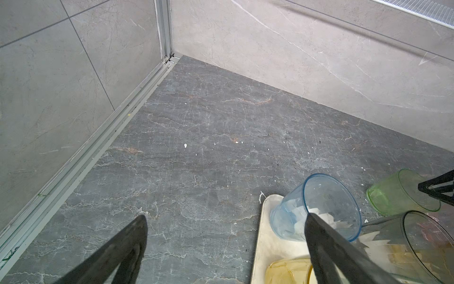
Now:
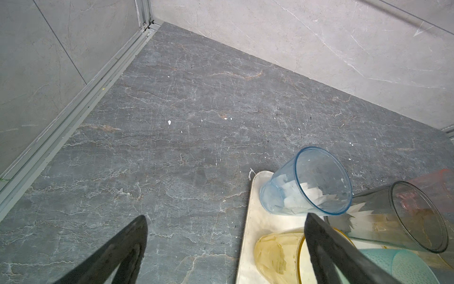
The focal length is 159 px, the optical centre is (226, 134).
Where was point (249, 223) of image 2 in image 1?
[259, 247]
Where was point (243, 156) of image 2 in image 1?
[253, 179]
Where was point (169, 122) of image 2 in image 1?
[185, 145]
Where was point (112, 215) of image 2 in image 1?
hidden
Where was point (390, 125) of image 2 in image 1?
[405, 149]
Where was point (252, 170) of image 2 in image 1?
[262, 193]
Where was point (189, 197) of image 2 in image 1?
[201, 218]
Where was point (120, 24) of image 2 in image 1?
[146, 59]
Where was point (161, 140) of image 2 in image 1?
[177, 162]
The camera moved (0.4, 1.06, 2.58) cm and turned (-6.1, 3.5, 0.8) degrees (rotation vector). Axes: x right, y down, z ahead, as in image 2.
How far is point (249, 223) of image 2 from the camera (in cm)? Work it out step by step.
Match in image 1: (259, 247)
Lens distortion: small, but non-square pixels can throw off triangulation
Depth by eye: about 29.1 cm
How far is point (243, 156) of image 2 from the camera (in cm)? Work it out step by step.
Match in image 1: (253, 179)
Lens distortion: small
Without the rotation = (253, 179) rotated by (6.1, -3.5, -0.8) degrees = (243, 161)
Disparity in y = 161 - 156 = 5 px, too small to triangulate
Depth by eye: about 35.4 cm
